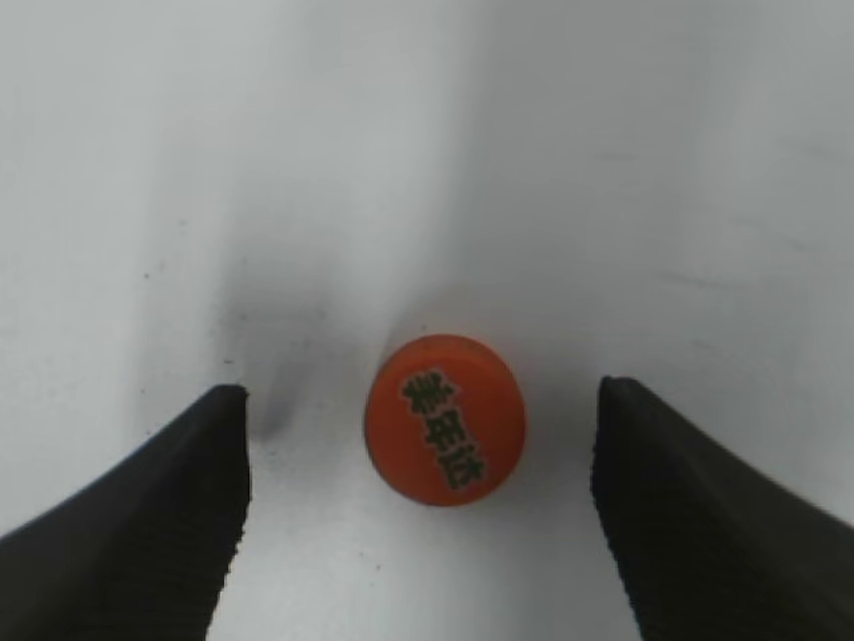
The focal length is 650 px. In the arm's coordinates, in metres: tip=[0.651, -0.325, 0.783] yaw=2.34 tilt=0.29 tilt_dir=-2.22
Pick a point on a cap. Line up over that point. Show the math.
Cap: at (447, 418)
Going straight down, the gripper lands at: (423, 433)
Offset right in the image ≈ 0.003 m
Offset up in the image ≈ 0.006 m
Image right, in the arm's axes = (cos(yaw), sin(yaw)) = (cos(2.34), sin(2.34)) = (-0.696, 0.718)
Image up, in the arm's axes = (-sin(yaw), cos(yaw)) = (-0.718, -0.696)
Move = offset right × image right + offset up × image up = 0.003 × (-0.696, 0.718) + 0.006 × (-0.718, -0.696) = (-0.006, -0.002) m
Goal = tip + move = (0.651, -0.325) + (-0.006, -0.002) = (0.645, -0.327) m
Length of the move = √((-0.006)² + (-0.002)²) = 0.006 m
Lined up before the move (within 0.02 m)? 0.006 < 0.02, so yes
